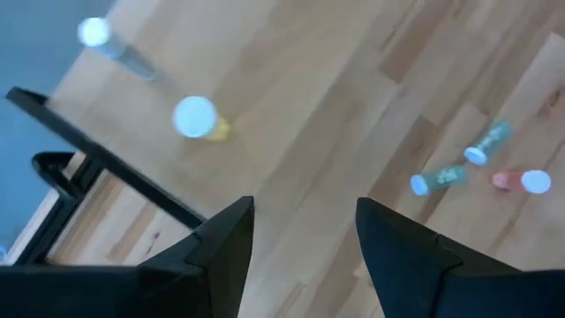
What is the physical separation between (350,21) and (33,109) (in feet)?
0.842

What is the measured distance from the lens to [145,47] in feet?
0.796

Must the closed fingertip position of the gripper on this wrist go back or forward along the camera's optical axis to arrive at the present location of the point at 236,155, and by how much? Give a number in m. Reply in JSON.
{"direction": "forward", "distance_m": 0.131}

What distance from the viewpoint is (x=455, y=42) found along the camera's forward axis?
0.383 metres

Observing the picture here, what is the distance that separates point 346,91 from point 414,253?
343 millimetres

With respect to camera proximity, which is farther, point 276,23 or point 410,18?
point 410,18

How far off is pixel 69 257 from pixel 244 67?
36.8cm

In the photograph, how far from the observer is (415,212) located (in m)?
0.380

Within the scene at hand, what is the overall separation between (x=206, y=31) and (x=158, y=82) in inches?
2.34

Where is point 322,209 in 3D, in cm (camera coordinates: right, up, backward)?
(5.1, -6.5, -38.4)

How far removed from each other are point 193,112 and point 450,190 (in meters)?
0.350

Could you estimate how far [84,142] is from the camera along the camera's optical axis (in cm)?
21.0

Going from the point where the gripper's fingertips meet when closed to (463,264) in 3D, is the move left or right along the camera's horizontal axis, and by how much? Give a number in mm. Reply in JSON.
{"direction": "right", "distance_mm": 27}

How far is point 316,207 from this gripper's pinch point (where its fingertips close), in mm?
280

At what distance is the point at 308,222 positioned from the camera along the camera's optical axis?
38.4cm

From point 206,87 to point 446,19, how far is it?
345 mm

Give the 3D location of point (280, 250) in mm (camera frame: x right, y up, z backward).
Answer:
(-5, -120, -385)

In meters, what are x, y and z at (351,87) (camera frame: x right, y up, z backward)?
(0.091, 0.099, -0.386)

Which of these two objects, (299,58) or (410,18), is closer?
(299,58)

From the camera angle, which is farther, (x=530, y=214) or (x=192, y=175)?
(x=530, y=214)

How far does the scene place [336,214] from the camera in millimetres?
383

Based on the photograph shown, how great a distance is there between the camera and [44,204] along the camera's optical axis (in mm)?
377

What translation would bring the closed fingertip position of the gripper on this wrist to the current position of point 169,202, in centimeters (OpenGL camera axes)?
(-9.5, -1.2, -10.1)

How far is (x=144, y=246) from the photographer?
0.389m

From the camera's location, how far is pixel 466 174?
1.245 feet
